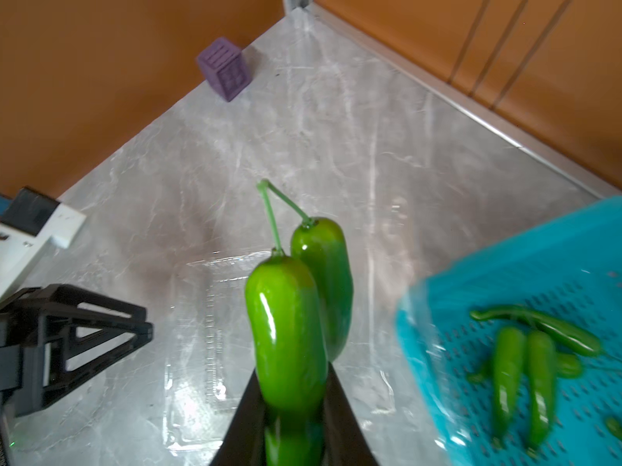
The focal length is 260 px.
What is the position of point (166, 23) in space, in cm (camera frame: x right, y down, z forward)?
(-23.3, -31.4, 40.0)

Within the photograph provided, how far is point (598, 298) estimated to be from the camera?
294mm

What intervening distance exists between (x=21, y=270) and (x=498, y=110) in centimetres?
56.4

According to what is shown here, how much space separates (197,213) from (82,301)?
0.556 ft

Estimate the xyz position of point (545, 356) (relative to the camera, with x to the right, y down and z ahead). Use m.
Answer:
(0.208, 0.103, 0.250)

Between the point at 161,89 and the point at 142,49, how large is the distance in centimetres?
5.9

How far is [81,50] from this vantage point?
0.348m

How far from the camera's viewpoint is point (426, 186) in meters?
0.352

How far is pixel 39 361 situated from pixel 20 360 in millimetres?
11

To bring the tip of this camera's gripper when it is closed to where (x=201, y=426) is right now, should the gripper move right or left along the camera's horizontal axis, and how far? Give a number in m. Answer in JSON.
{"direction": "left", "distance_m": 0.116}

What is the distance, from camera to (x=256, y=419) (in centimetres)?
6.8

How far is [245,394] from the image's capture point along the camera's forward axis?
0.078 metres

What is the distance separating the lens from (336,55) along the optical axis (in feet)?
1.448

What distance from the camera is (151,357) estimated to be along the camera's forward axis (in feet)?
1.031

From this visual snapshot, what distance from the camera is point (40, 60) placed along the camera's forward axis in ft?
1.069

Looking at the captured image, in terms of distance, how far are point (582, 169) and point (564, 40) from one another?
141 millimetres

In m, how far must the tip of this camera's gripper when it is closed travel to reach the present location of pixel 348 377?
0.223

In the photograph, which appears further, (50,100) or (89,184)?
(89,184)

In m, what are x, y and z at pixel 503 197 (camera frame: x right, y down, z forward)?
(0.236, -0.042, 0.339)

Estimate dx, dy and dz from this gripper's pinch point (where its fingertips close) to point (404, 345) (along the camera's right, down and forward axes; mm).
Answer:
(75, 30, 107)

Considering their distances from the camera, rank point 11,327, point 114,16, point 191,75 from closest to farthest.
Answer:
point 11,327 < point 114,16 < point 191,75

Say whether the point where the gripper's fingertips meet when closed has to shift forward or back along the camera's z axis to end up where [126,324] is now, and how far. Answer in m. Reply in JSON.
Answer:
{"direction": "forward", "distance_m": 0.120}

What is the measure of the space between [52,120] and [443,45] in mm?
599

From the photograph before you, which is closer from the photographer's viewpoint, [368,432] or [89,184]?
[368,432]

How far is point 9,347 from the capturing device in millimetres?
163

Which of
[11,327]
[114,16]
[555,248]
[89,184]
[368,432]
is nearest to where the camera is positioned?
[11,327]

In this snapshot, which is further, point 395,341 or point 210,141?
point 210,141
